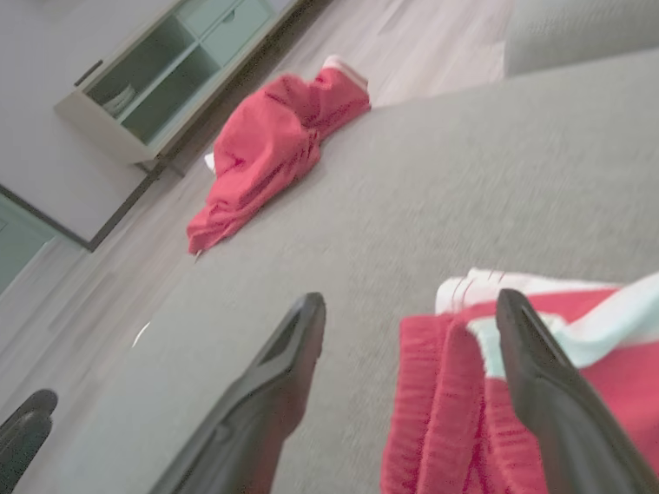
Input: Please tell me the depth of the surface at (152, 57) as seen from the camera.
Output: 2148 mm
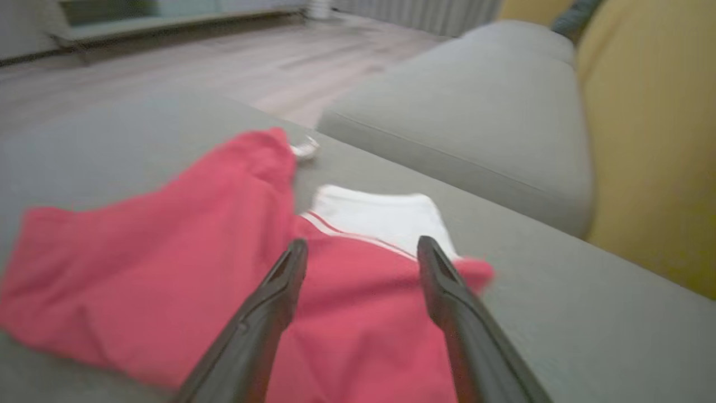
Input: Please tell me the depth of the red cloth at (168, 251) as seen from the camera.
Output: 213 mm
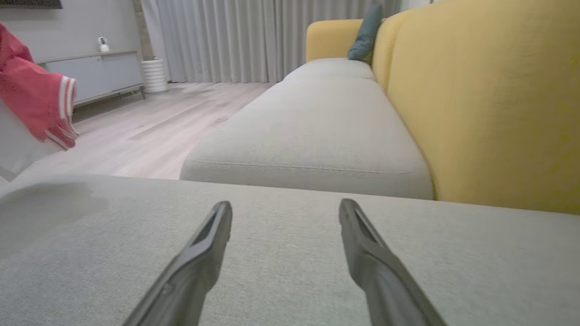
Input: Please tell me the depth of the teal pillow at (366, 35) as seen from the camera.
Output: 2158 mm
